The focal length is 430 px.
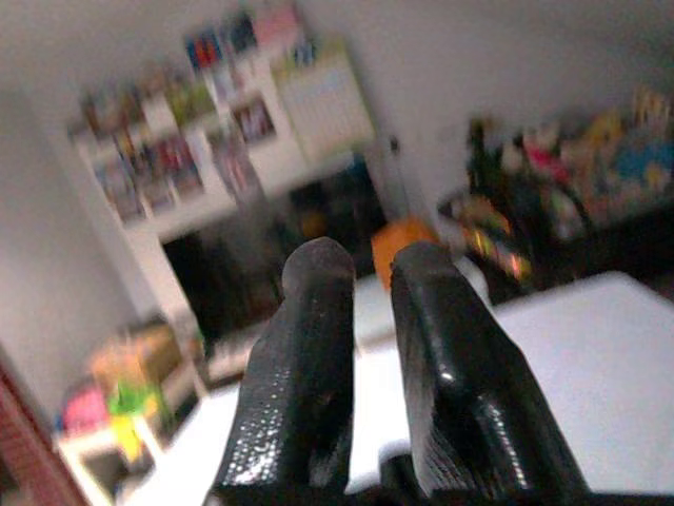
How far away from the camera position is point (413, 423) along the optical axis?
0.074 meters

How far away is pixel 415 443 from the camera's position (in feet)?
0.241

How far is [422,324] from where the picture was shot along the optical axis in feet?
0.225

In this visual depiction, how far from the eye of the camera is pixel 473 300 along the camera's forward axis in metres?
0.072

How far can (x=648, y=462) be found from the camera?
36.1cm

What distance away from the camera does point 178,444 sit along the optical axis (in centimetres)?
71.1
